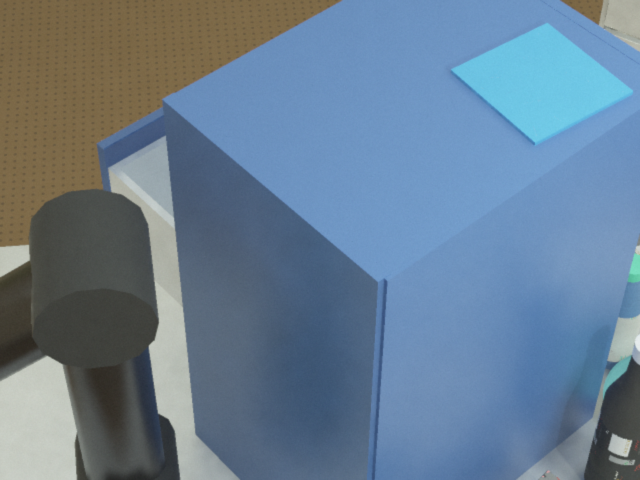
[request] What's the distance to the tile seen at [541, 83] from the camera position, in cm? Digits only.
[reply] 121
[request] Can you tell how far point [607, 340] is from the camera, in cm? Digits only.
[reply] 147
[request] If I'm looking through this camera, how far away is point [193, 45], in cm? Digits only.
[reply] 333
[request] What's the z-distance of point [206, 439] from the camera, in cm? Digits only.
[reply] 154
